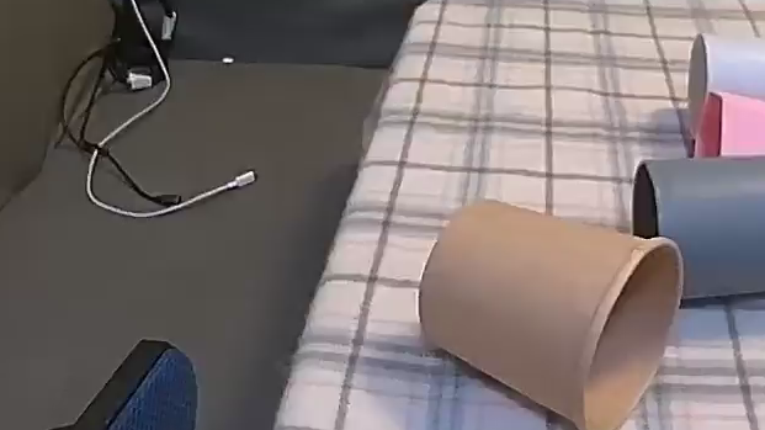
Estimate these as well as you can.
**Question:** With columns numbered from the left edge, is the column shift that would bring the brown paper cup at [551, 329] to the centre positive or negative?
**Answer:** negative

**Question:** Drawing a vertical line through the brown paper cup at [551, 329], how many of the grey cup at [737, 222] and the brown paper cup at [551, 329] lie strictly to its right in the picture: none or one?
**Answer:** one

